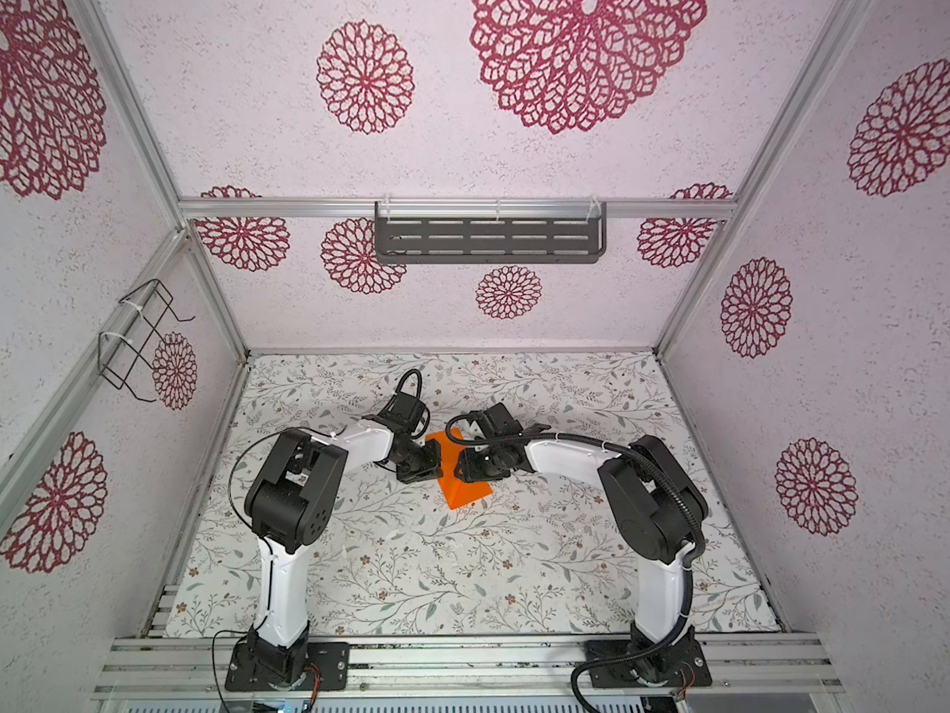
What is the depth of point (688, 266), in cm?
108.5
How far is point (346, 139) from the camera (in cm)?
85.7
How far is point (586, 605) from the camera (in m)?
0.820
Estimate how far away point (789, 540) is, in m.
0.852
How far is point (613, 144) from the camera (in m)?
0.870
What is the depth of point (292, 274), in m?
1.093
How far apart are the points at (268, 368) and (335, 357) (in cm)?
18.3
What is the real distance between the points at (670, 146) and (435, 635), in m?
1.030
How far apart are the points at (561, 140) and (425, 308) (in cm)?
49.7
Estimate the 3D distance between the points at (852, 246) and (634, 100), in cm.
44.2
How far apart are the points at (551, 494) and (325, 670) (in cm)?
54.7
